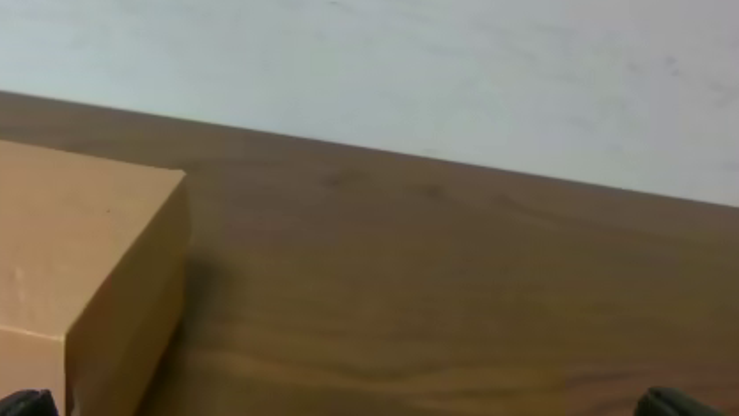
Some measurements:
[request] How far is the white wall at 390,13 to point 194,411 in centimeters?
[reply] The distance separating the white wall at 390,13 and point 194,411 is roughly 41 cm.
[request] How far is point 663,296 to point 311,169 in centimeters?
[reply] The distance separating point 663,296 and point 311,169 is roughly 32 cm.
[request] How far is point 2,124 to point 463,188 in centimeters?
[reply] The distance separating point 2,124 and point 463,188 is roughly 45 cm.
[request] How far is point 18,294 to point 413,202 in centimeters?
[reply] The distance separating point 18,294 and point 413,202 is roughly 38 cm.
